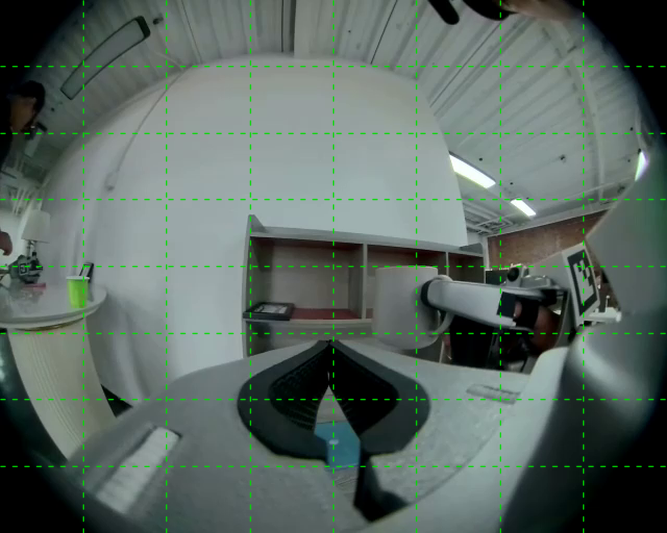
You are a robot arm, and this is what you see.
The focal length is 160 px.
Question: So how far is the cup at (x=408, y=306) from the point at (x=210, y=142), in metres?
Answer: ~0.924 m

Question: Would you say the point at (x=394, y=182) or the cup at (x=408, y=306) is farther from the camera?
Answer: the point at (x=394, y=182)

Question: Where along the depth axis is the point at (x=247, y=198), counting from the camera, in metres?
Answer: ~0.504 m

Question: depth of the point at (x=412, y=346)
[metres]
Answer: ~0.155 m

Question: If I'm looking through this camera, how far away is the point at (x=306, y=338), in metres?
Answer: ~0.497 m

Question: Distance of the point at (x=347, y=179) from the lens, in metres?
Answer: ~0.571 m

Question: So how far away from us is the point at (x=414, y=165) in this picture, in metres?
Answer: ~0.638 m

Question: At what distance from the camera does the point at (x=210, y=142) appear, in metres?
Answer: ~0.486 m

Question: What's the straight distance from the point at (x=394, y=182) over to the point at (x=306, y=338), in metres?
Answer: ~0.709 m

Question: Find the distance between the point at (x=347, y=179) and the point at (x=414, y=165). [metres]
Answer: ~0.376 m

